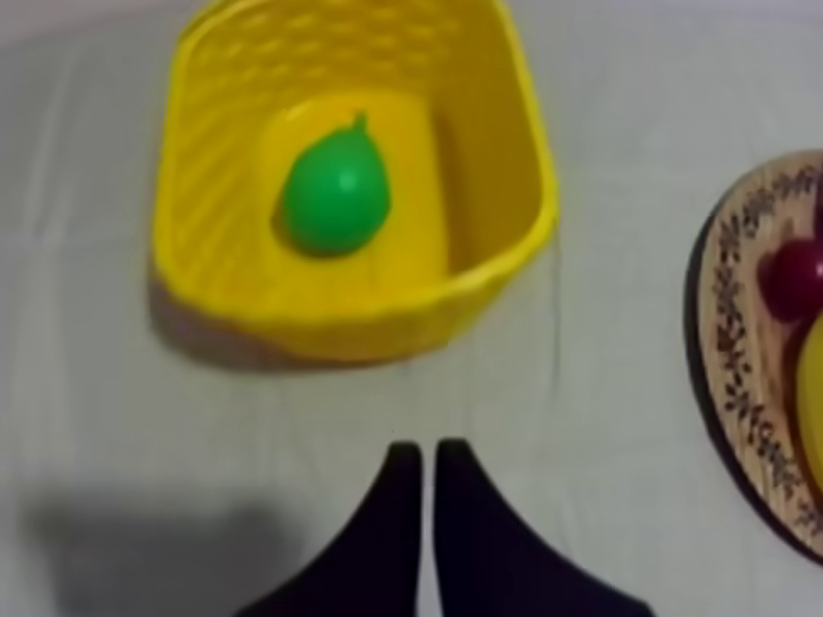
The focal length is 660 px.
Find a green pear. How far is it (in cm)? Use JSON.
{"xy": [333, 185], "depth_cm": 36.2}
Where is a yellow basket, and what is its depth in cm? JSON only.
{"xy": [359, 322], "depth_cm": 27.6}
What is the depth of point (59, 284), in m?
0.403
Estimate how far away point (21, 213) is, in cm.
42.5
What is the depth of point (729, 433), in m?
0.352
